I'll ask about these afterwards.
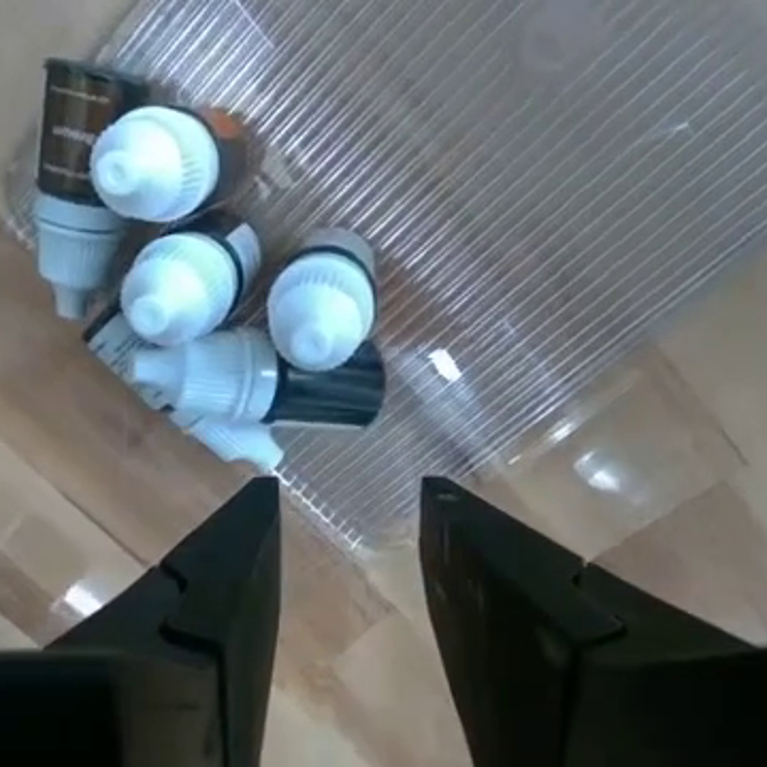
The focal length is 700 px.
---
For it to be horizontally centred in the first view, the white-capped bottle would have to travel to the right.
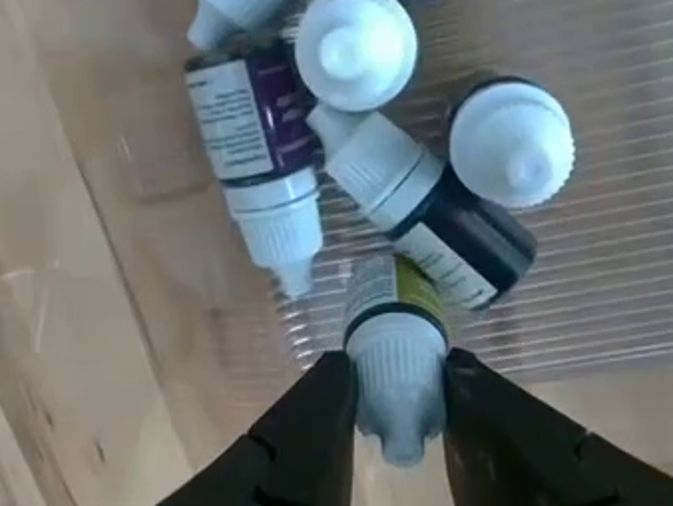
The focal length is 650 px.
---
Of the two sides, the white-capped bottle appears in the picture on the right.
